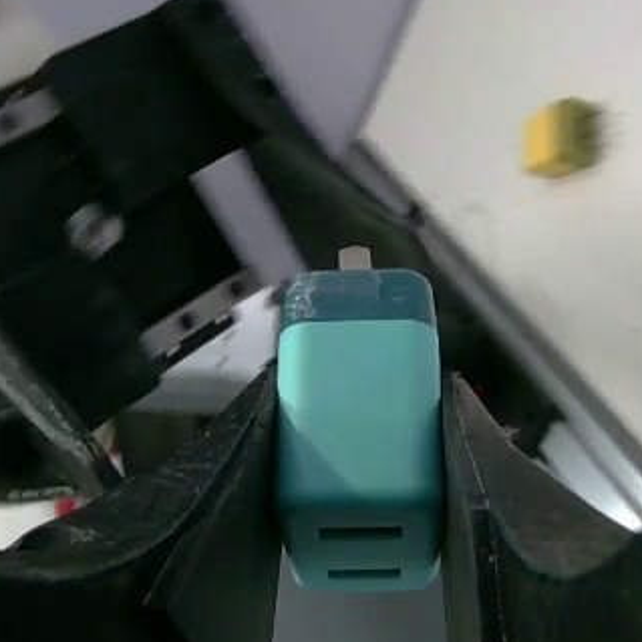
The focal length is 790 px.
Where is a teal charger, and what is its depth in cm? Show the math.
Pixel: (361, 459)
Edge pixels: (278, 420), (439, 420)
Size in the image = 439 - 278 = 161 px
Physical size: about 2.5 cm
Distance from the camera = focal length * physical size / size in the image = 790 * 2.5 / 161 = 12.3 cm
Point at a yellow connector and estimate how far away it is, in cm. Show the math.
Pixel: (562, 137)
Edge pixels: (562, 99), (562, 176)
Size in the image = 176 - 99 = 77 px
Physical size: about 4.9 cm
Distance from the camera = focal length * physical size / size in the image = 790 * 4.9 / 77 = 50.3 cm
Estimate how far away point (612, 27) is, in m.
0.516
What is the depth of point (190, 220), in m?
0.262
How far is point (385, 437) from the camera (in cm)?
12.1
